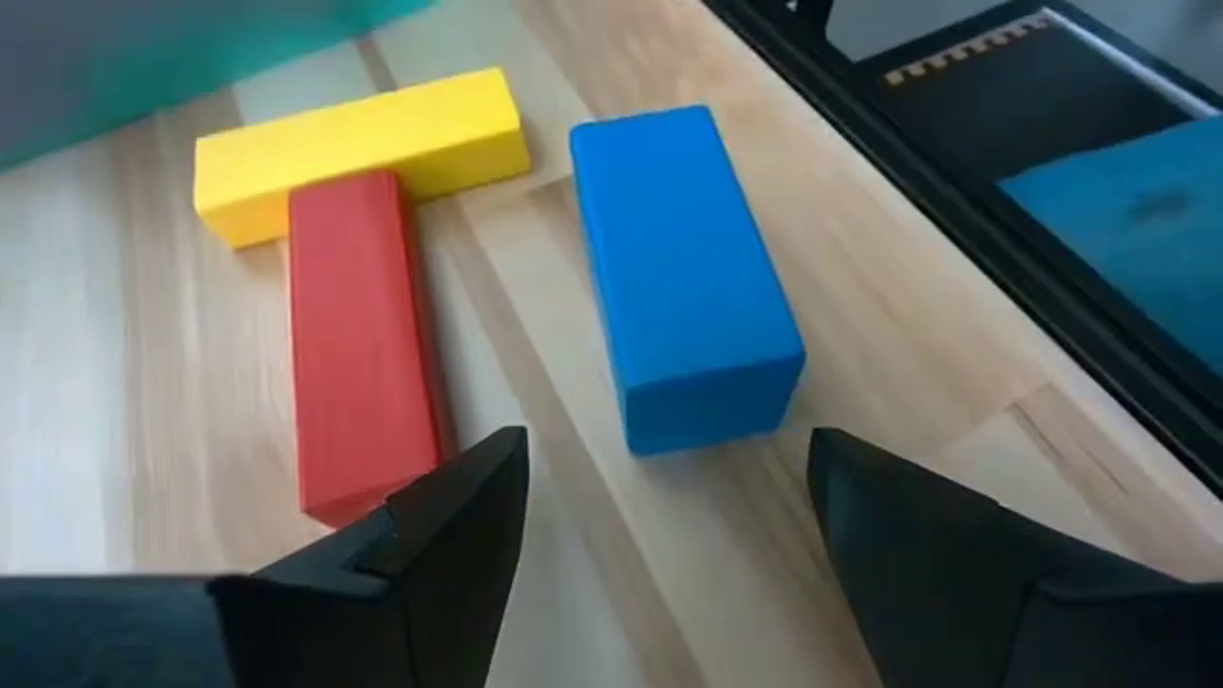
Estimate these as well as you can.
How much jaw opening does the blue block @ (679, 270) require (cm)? 2.9cm.
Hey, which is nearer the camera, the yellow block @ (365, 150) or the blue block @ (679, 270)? The blue block.
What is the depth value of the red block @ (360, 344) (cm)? 11.6cm.
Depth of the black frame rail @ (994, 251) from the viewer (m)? 0.140m.
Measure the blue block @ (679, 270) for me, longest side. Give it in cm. 6.5cm.
